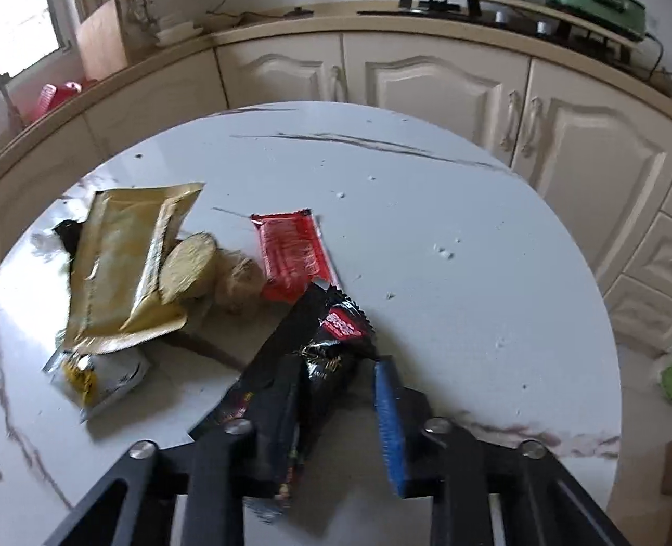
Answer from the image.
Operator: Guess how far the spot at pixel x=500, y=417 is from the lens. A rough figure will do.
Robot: 10 centimeters
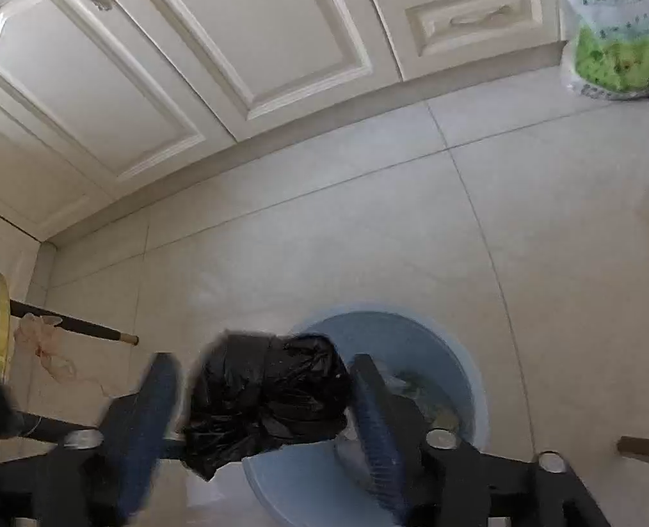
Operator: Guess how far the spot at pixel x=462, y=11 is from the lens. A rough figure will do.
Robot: 59 centimeters
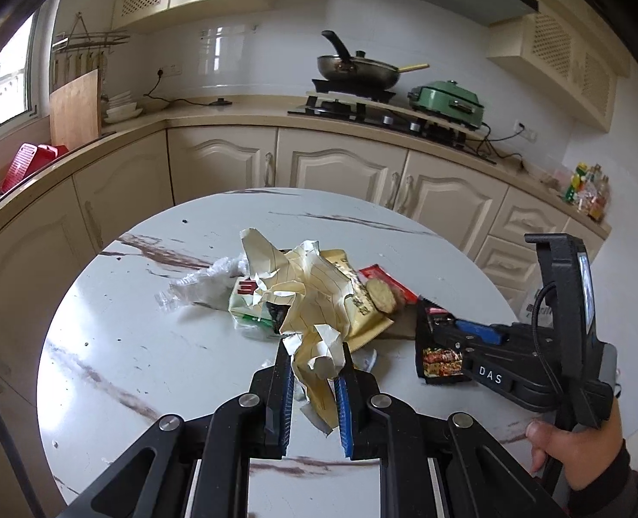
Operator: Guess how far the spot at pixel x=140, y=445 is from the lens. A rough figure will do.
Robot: 5 centimeters
